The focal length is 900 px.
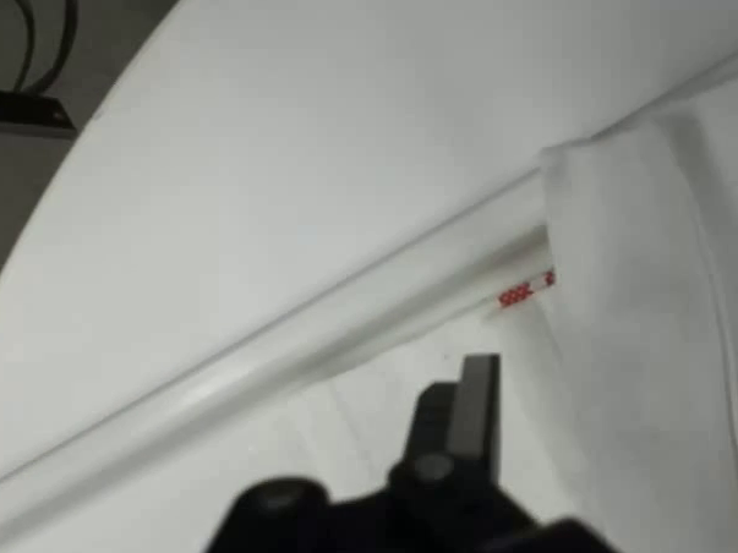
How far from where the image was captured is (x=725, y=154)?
0.684 feet

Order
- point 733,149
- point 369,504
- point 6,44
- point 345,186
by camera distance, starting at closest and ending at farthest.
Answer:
point 369,504 → point 733,149 → point 345,186 → point 6,44

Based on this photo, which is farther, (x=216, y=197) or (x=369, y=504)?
(x=216, y=197)

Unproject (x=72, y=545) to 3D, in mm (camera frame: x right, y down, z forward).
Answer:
(-100, 93, 332)

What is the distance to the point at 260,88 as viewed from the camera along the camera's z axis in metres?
0.288

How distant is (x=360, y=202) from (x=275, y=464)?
87 mm

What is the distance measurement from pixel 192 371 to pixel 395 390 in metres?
0.067

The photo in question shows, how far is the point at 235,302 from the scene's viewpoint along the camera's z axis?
0.981 ft

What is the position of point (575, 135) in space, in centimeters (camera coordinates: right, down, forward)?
(5.8, -4.0, 24.6)

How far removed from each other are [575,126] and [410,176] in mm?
52

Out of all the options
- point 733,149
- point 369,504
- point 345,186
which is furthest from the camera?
point 345,186

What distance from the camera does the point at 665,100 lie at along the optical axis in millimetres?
232

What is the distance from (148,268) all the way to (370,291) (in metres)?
0.089

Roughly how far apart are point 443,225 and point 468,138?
0.099ft

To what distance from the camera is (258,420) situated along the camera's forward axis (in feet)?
0.958

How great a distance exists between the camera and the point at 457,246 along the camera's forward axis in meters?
0.245

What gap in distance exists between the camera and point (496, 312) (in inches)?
9.94

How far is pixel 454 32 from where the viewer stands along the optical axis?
10.19 inches

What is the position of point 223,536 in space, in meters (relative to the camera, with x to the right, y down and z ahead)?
(-0.017, 0.030, 0.109)

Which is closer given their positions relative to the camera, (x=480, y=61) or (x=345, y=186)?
(x=480, y=61)

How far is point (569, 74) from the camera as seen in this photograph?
24.5cm

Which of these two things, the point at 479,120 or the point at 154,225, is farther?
the point at 154,225

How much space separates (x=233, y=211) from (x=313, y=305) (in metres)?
0.047
